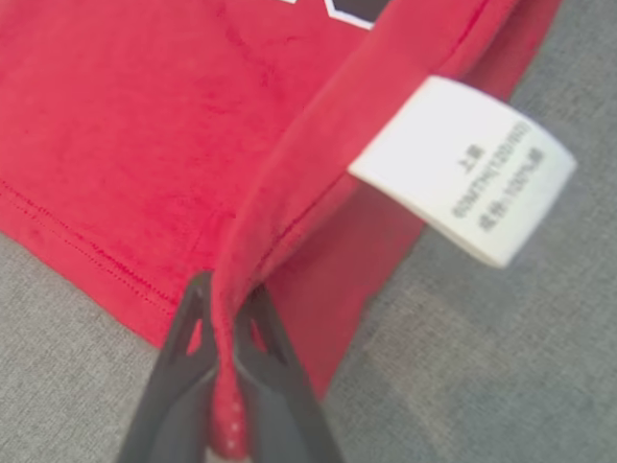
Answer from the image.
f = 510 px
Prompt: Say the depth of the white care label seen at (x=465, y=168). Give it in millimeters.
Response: The white care label seen at (x=465, y=168) has a depth from the camera of 94 millimeters.

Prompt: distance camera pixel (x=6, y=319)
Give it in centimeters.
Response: In camera coordinates, pixel (x=6, y=319) has a depth of 18.4 centimeters.

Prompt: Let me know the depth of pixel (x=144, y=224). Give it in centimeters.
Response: The camera sees pixel (x=144, y=224) at a depth of 18.3 centimeters.

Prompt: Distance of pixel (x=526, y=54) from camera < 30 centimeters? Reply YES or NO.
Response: YES.

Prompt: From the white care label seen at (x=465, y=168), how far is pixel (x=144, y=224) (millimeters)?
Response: The distance separating the white care label seen at (x=465, y=168) and pixel (x=144, y=224) is roughly 125 millimeters.

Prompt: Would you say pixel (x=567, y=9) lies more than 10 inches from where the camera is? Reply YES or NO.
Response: NO.

